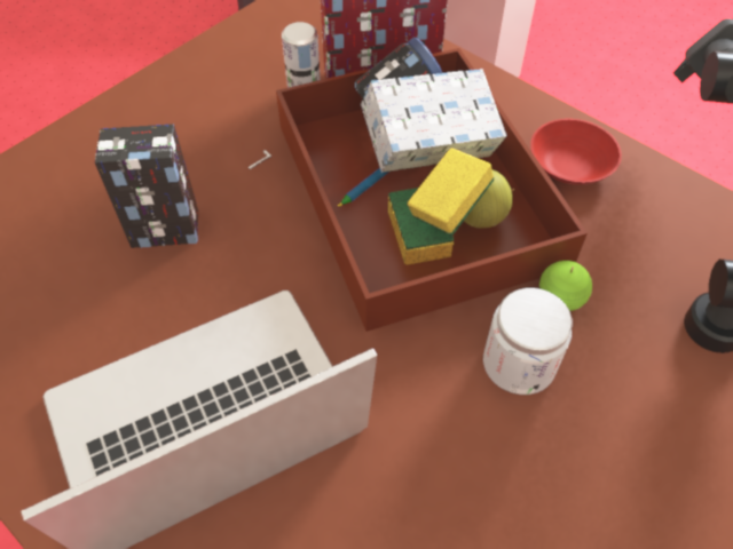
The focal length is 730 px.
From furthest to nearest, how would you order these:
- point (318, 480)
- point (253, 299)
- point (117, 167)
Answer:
1. point (253, 299)
2. point (117, 167)
3. point (318, 480)

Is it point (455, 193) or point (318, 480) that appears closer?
point (318, 480)

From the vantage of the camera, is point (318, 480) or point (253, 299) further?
point (253, 299)

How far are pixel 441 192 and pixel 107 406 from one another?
1.593ft

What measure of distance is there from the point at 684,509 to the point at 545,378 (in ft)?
0.661

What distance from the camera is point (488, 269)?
912 millimetres

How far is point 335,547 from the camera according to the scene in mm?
772

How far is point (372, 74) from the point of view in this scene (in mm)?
1068

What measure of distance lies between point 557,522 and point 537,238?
39.2cm

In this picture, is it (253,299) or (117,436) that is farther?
(253,299)

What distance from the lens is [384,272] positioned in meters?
0.979

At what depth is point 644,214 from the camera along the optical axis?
3.423 feet

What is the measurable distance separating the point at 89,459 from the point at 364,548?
0.323 m

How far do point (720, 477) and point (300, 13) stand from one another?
1.012m

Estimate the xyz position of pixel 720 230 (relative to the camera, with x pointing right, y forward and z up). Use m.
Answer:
(0.500, 1.026, 0.062)

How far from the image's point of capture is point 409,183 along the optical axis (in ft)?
3.526

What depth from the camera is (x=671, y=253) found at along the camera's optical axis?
100.2 centimetres

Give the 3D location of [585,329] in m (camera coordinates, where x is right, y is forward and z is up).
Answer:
(0.280, 0.930, -0.071)

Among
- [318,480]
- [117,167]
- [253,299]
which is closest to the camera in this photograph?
[318,480]

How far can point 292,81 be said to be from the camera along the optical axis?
3.686 feet

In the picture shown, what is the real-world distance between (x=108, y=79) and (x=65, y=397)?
1.961 meters

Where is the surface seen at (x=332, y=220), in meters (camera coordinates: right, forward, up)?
(-0.044, 0.940, 0.070)

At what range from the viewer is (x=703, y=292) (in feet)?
3.163
